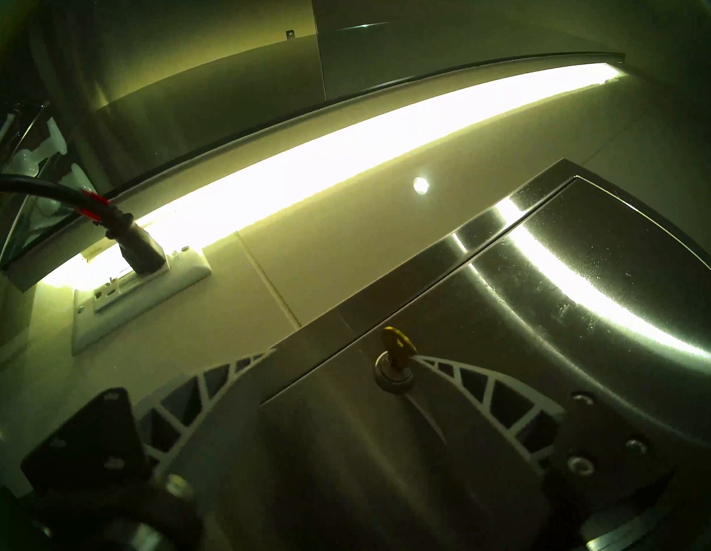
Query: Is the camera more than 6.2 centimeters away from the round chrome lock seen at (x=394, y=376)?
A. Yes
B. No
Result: A. Yes
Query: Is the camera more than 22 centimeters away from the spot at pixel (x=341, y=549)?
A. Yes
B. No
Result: B. No
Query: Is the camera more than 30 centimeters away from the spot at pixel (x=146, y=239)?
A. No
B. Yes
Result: A. No
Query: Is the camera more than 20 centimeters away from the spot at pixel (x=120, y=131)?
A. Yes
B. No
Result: A. Yes
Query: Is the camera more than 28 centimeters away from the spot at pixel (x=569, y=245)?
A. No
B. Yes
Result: A. No
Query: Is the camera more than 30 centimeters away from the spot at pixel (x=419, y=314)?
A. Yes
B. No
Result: B. No
